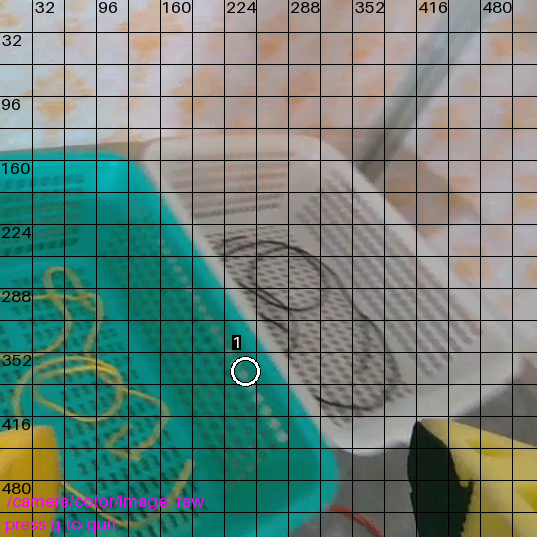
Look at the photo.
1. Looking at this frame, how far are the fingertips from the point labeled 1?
0.33 m
